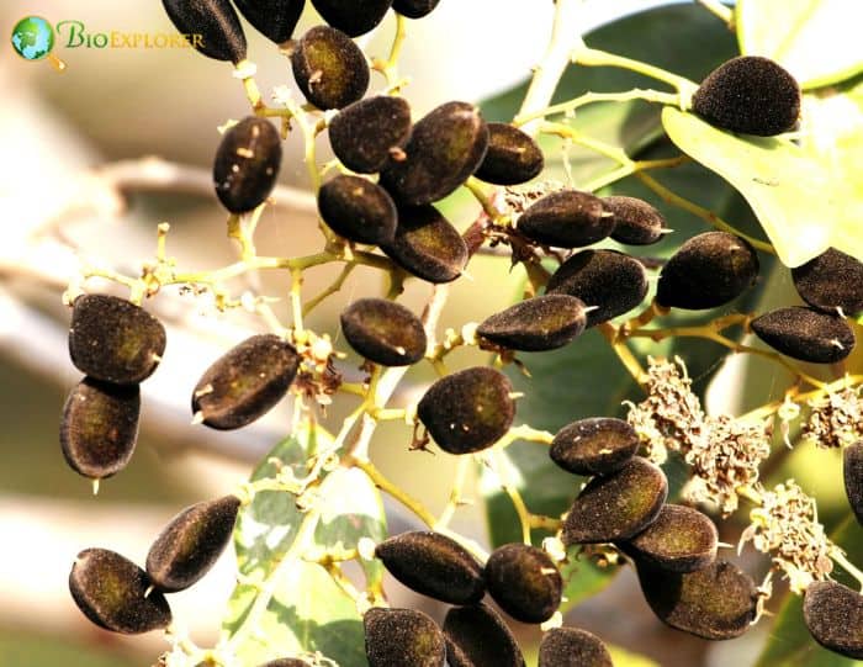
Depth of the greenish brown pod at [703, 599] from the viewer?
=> 0.325 m
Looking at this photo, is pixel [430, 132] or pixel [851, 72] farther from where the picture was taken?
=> pixel [851, 72]
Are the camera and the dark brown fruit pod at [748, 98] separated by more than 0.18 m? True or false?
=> true
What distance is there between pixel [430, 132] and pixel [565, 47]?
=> 0.062 m
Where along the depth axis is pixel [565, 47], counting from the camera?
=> 0.362 m
